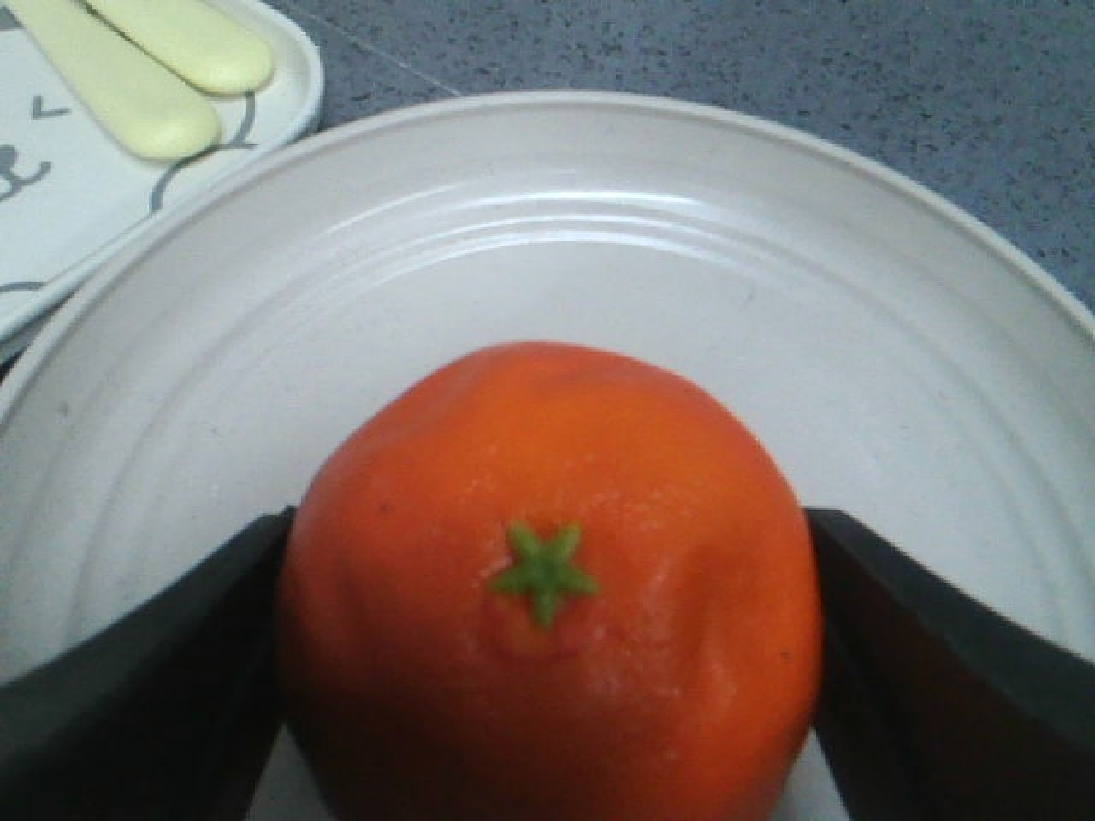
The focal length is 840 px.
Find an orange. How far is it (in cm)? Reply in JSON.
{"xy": [550, 611], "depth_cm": 7.9}
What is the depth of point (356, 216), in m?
0.170
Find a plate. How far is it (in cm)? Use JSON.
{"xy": [907, 363], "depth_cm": 16.8}
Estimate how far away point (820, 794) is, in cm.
12.3
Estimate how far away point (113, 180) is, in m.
0.170
